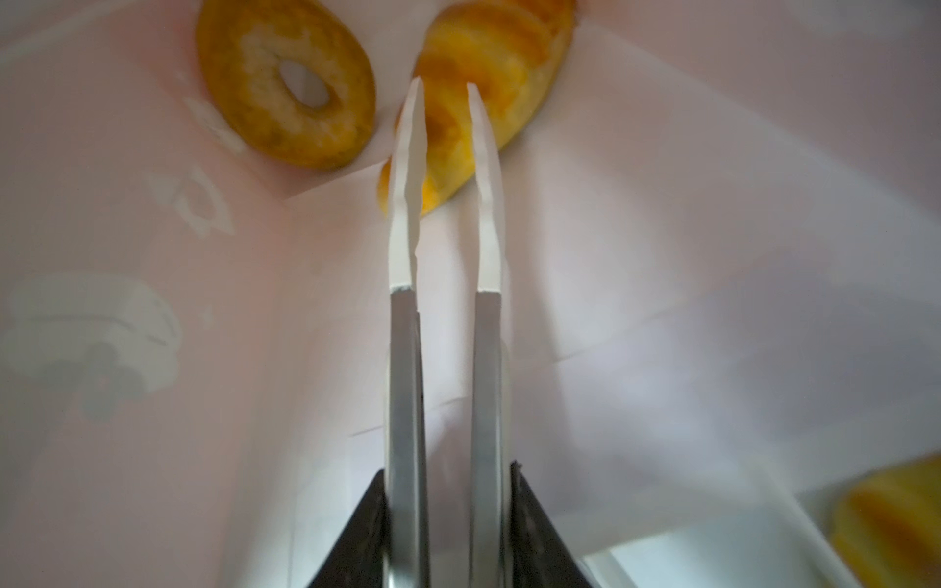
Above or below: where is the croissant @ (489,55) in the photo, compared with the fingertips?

Above

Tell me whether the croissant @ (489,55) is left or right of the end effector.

Right

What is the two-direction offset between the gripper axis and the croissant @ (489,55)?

Right: 0.8 in, then up: 4.5 in

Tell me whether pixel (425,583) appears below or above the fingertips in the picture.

Below

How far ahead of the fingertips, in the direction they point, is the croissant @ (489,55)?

5.0 in

